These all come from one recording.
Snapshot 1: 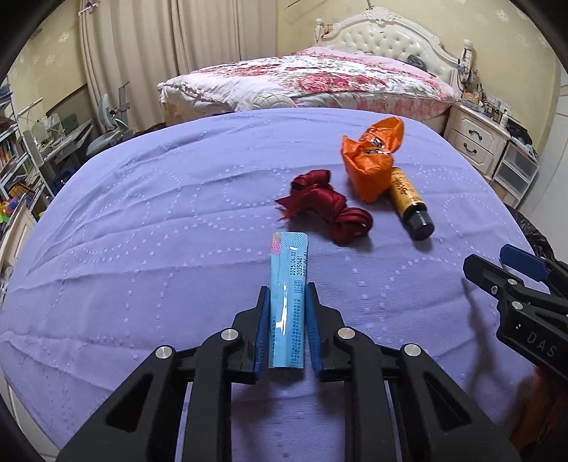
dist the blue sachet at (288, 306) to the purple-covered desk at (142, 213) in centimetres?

17.0 centimeters

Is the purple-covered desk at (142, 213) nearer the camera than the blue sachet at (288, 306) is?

no

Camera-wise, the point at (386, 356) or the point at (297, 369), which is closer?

the point at (386, 356)

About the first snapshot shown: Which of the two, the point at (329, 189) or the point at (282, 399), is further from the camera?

the point at (329, 189)

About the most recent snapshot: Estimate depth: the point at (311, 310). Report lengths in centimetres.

9.8 centimeters

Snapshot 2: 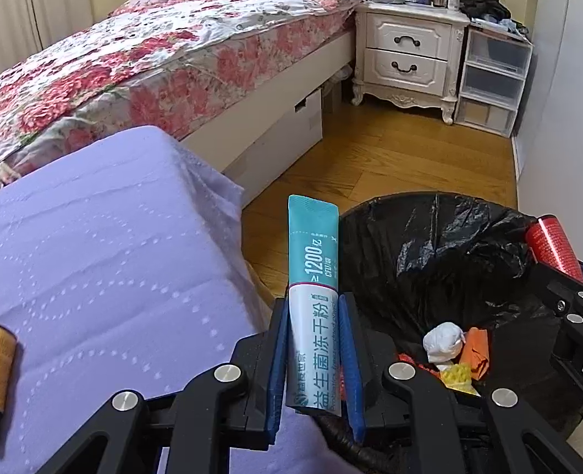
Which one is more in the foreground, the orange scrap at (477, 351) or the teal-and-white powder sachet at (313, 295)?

the teal-and-white powder sachet

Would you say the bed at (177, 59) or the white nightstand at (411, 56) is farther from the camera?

the white nightstand

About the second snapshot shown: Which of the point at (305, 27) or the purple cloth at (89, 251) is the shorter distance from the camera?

the purple cloth at (89, 251)

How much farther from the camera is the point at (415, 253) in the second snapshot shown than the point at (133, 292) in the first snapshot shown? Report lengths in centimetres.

18.8 centimeters

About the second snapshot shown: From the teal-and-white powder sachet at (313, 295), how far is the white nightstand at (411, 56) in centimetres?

160.9 centimeters

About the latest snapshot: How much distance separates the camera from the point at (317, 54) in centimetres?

118.9 centimeters

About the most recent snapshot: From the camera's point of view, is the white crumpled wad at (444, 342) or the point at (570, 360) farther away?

the white crumpled wad at (444, 342)

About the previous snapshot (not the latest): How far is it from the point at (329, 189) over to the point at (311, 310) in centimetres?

8.9 centimeters

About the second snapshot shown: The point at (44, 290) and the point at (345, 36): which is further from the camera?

the point at (345, 36)

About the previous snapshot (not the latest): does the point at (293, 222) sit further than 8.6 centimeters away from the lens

yes

